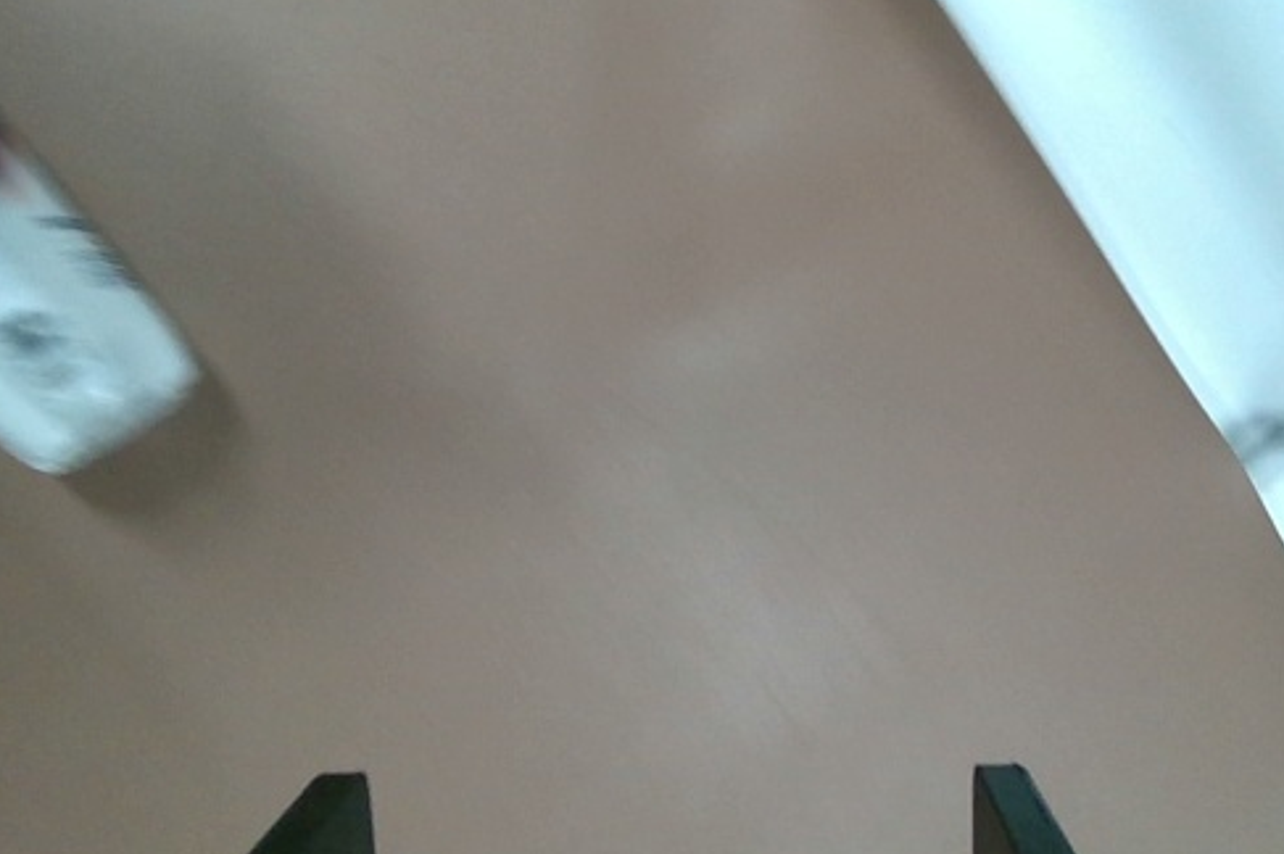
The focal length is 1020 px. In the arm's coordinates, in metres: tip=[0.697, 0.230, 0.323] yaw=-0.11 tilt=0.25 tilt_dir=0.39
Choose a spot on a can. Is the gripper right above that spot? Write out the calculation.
Can: pixel (27, 291)
Spot straight below the gripper: (563, 541)
Offset right in the image ≈ -0.209 m
Offset up in the image ≈ 0.112 m
Image right, in the arm's axes = (cos(yaw), sin(yaw)) = (cos(-0.11), sin(-0.11)) = (0.994, -0.110)
Image up, in the arm's axes = (-sin(yaw), cos(yaw)) = (0.110, 0.994)
Move = offset right × image right + offset up × image up = -0.209 × (0.994, -0.110) + 0.112 × (0.110, 0.994) = (-0.195, 0.134) m
Goal = tip + move = (0.697, 0.230) + (-0.195, 0.134) = (0.502, 0.364) m
Distance to move = √((-0.195)² + 0.134²) = 0.237 m
Lined up (within 0.02 m)? 0.237 ≥ 0.02, so no
